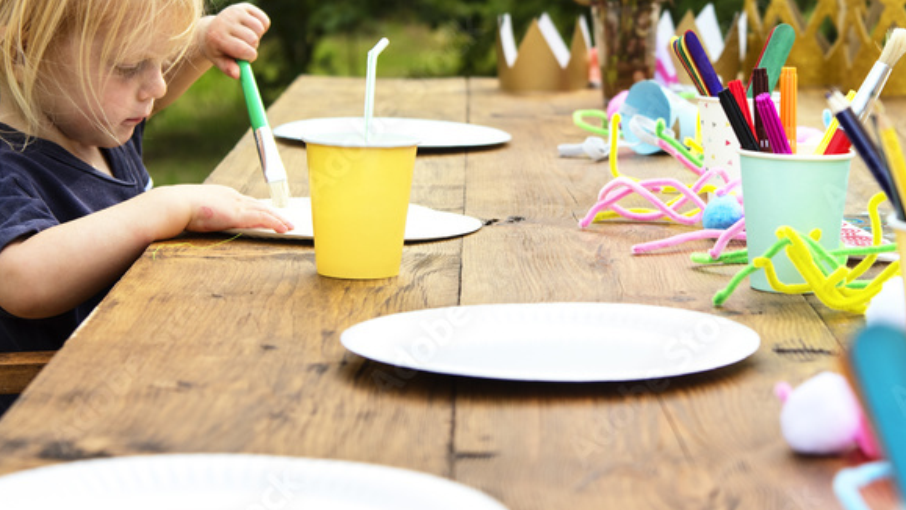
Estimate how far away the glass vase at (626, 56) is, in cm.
212.9
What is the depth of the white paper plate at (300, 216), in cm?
130.4
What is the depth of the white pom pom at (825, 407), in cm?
70.5
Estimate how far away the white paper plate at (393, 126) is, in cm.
186.9
